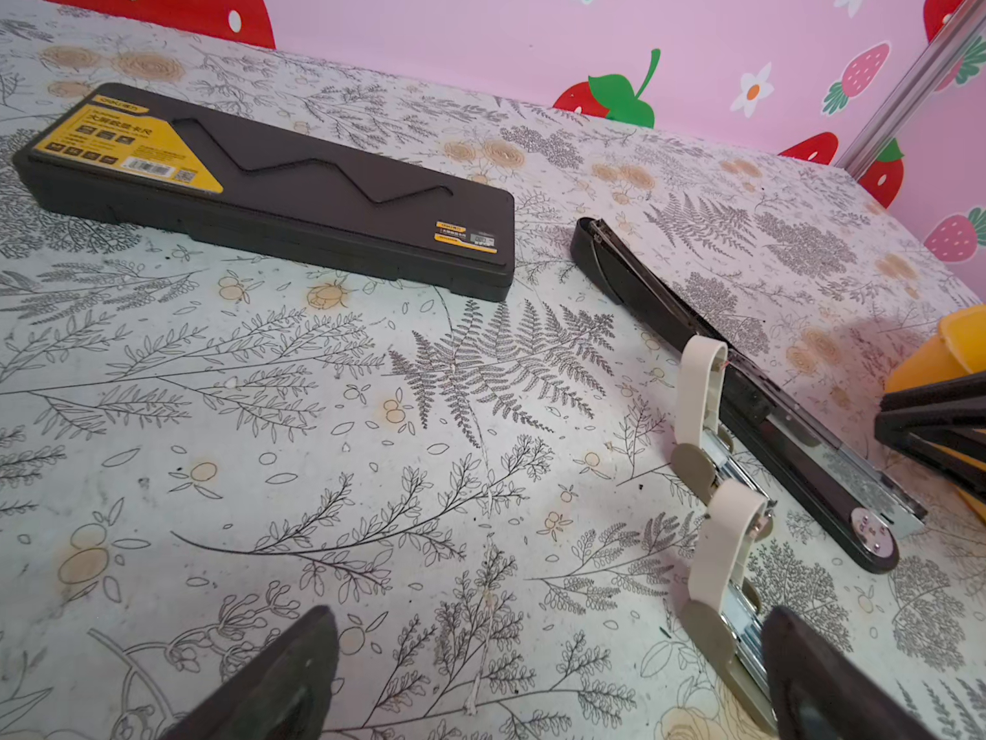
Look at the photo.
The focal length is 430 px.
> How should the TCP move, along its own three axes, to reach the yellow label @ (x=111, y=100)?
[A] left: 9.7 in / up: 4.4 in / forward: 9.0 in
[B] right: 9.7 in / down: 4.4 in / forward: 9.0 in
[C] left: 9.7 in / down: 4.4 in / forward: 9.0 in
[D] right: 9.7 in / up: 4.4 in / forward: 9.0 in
A
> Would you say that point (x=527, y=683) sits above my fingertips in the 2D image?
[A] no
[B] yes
A
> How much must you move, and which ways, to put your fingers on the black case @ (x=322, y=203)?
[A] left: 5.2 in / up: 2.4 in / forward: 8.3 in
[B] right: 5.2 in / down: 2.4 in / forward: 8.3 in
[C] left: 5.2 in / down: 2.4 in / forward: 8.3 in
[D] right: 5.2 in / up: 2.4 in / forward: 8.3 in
A
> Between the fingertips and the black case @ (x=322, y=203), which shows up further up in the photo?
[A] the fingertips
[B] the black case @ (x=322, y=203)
B
